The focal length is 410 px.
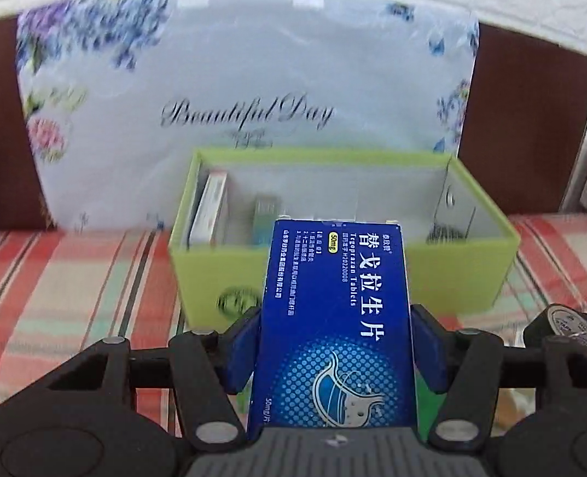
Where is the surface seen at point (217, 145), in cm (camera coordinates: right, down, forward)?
(-7.8, -9.3, 40.1)

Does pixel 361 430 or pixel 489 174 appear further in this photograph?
pixel 489 174

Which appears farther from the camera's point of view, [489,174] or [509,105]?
[489,174]

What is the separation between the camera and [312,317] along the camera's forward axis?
0.138 metres

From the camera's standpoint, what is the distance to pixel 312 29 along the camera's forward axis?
0.345 meters

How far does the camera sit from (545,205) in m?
0.502

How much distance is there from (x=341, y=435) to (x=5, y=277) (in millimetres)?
429

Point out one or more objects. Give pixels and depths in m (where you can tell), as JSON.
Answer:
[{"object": "blue medicine box", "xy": [335, 326], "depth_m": 0.134}, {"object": "brown headboard", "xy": [528, 117], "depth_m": 0.420}, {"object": "floral bag", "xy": [243, 101], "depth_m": 0.378}, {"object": "tape", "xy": [568, 328]}, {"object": "open light-green box", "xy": [461, 272], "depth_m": 0.309}]

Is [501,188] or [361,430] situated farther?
[501,188]

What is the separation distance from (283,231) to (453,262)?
0.188 meters

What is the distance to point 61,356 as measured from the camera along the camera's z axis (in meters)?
0.288

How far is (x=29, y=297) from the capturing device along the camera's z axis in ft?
1.099

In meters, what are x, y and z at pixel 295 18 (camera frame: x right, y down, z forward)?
(-0.002, -0.202, 0.337)

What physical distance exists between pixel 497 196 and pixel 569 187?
0.158 meters

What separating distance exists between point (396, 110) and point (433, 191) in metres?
0.105

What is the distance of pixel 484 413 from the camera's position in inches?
2.52

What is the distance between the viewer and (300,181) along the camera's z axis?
0.421 meters

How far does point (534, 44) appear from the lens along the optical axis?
0.369 metres
